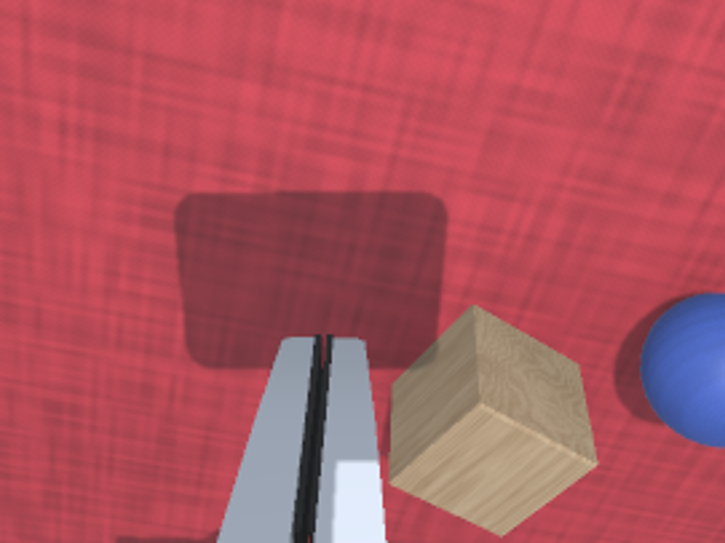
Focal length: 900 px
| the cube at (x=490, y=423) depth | 9.3 inches. |
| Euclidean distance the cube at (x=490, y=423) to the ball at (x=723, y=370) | 2.4 inches. |
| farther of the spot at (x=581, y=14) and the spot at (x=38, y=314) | The spot at (x=38, y=314). |
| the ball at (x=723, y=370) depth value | 8.9 inches. |
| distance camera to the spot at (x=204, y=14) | 8.4 inches. |
